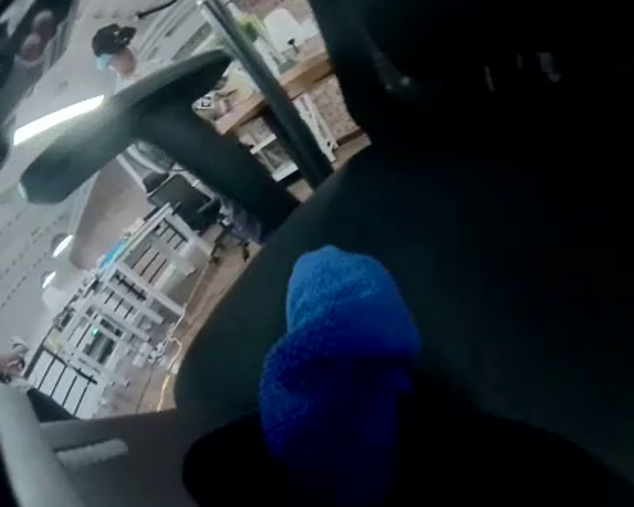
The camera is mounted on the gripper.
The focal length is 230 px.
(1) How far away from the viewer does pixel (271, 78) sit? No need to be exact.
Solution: 447 mm
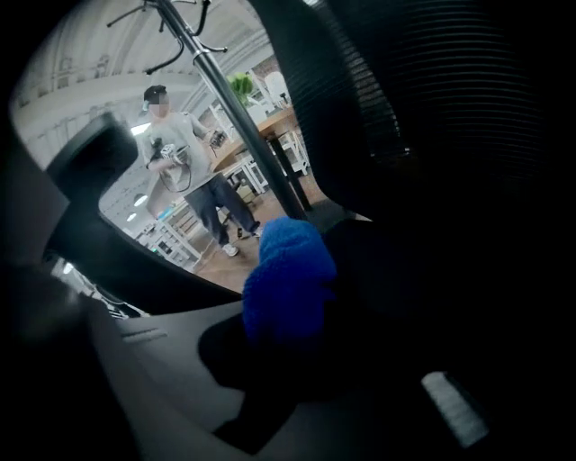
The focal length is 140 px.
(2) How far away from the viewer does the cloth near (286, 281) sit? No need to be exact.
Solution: 68 mm
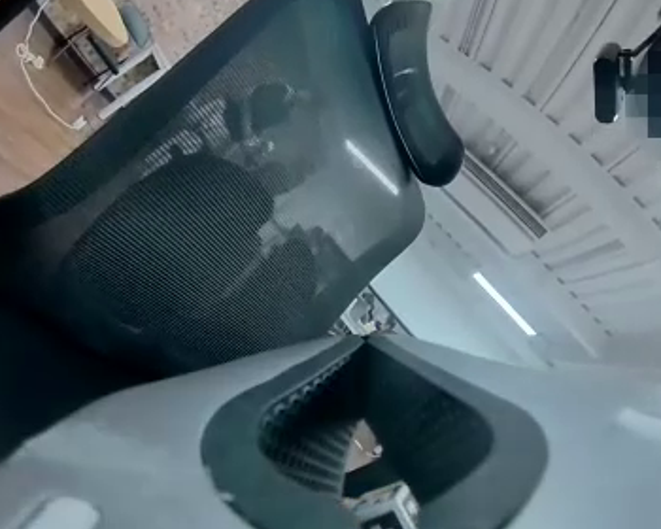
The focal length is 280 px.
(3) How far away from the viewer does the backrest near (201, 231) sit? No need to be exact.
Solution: 275 mm
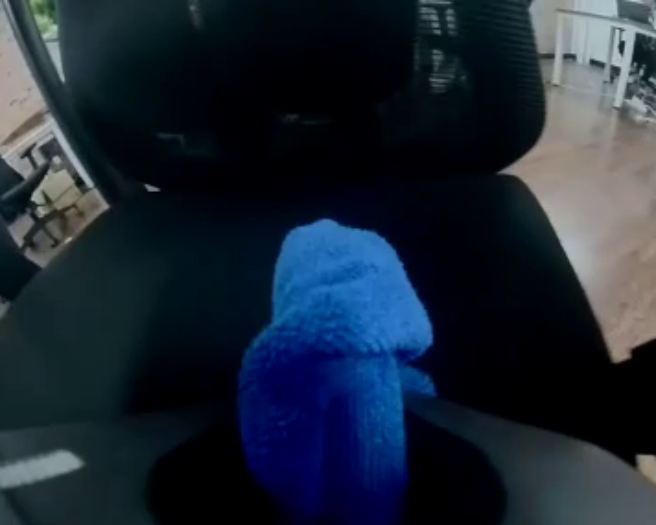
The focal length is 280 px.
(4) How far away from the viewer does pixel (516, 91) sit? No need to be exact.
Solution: 166 mm
